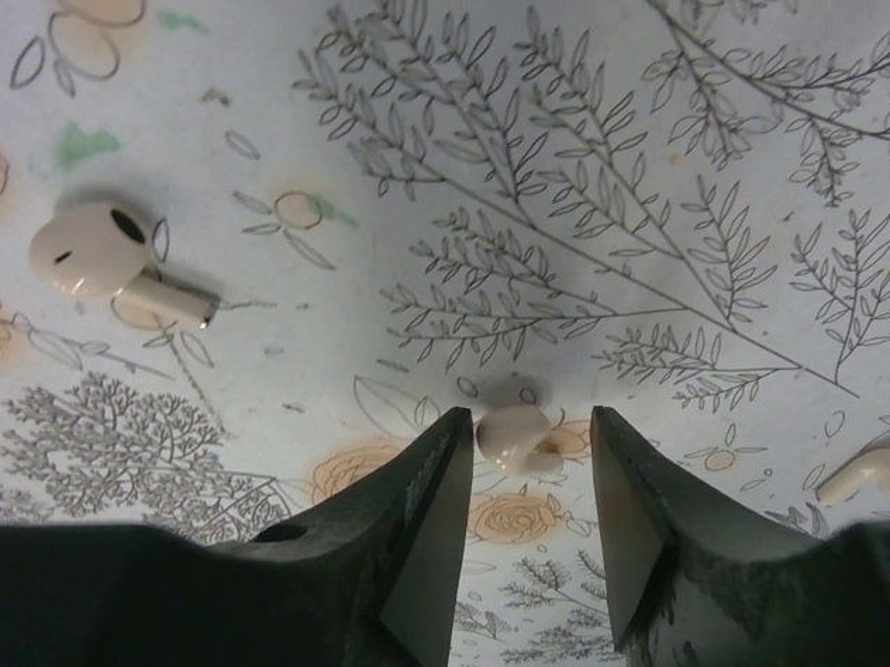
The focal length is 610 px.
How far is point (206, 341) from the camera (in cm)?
13.3
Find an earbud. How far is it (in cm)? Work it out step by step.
Location: (90, 249)
Endpoints: (117, 296), (140, 219)
Span in pixels = sqrt((140 - 117)^2 + (296 - 219)^2) = 80 px
True span ≈ 1.5 cm
Distance = focal length * true span / span in pixels = 610 * 1.5 / 80 = 11.4 cm
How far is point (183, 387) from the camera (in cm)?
14.1
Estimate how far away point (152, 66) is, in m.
0.097
